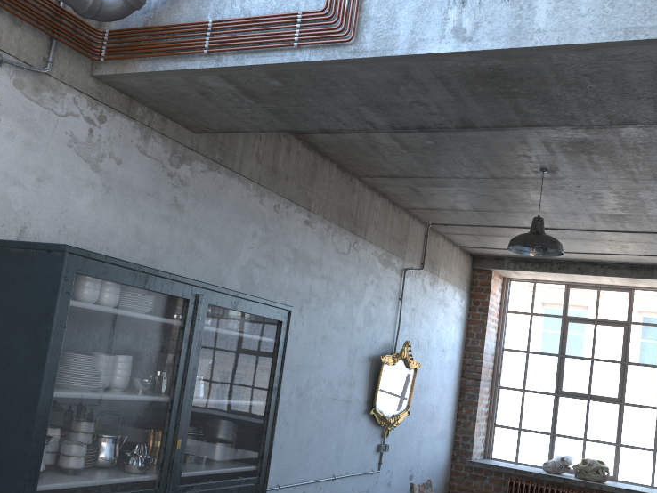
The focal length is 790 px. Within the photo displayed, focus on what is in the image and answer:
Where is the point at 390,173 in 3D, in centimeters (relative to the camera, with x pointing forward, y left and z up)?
(799, -62, 74)

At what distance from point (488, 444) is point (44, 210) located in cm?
932

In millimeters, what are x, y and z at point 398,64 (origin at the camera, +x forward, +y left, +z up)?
(4022, -353, 919)

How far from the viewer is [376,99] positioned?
4562mm

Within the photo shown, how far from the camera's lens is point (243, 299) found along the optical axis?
539cm

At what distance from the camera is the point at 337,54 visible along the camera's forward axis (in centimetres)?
407

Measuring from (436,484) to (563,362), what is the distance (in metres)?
2.77

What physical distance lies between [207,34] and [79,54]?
34.3 inches

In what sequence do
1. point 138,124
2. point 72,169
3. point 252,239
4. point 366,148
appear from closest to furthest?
point 72,169 < point 138,124 < point 252,239 < point 366,148

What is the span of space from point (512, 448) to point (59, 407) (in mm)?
9496

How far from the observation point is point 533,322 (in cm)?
1240

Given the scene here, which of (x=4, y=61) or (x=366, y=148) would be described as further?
(x=366, y=148)

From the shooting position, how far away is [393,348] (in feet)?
31.0

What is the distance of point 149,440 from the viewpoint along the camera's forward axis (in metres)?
4.60

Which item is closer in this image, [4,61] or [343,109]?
[4,61]

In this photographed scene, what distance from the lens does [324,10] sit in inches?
163

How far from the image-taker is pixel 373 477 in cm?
910

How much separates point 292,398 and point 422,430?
3756mm

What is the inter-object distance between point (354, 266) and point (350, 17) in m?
4.52

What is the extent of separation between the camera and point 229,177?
20.3ft

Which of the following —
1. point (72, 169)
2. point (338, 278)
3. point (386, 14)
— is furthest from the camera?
point (338, 278)

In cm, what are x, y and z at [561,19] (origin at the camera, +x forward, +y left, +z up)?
(358, -104, 102)
